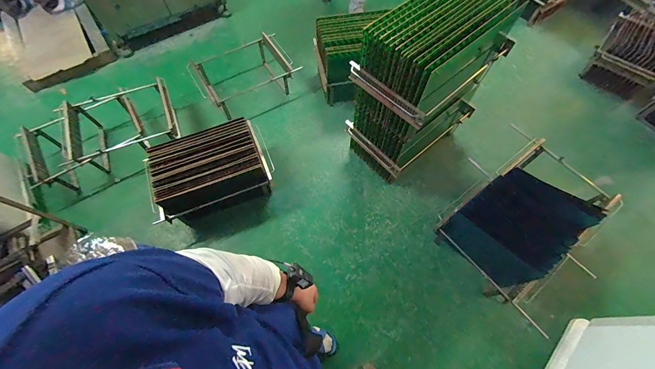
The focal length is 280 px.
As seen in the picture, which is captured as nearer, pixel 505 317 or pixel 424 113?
pixel 424 113

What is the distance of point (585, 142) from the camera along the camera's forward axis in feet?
6.442

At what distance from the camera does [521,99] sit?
215.0 centimetres

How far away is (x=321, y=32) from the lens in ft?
5.710

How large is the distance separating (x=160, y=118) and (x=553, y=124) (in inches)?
109.65

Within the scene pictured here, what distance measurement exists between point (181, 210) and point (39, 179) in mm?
839

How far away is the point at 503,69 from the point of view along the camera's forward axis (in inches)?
88.32

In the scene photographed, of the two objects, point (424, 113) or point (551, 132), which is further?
point (551, 132)

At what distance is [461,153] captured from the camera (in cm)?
177.5

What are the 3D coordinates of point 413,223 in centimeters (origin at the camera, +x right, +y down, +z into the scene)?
(48.0, 21.6, 157.9)

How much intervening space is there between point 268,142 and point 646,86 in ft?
8.363

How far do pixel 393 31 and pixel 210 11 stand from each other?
1.845 metres

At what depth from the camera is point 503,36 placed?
127.7 centimetres

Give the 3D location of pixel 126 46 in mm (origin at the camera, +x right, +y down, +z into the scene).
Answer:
(-1545, -1062, 2174)

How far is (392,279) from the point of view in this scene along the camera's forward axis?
144.7 cm

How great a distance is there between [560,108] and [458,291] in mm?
1634

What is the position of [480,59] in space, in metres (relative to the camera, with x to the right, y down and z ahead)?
(0.696, -0.572, 1.289)

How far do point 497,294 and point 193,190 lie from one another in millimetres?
1532

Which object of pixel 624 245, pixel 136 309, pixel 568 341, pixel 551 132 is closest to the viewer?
pixel 136 309

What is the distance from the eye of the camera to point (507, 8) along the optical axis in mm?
1101

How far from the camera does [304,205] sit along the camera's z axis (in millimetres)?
1620

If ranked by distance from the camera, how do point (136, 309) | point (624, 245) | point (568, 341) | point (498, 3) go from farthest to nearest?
point (624, 245) > point (568, 341) > point (498, 3) > point (136, 309)

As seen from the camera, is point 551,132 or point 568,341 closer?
point 568,341
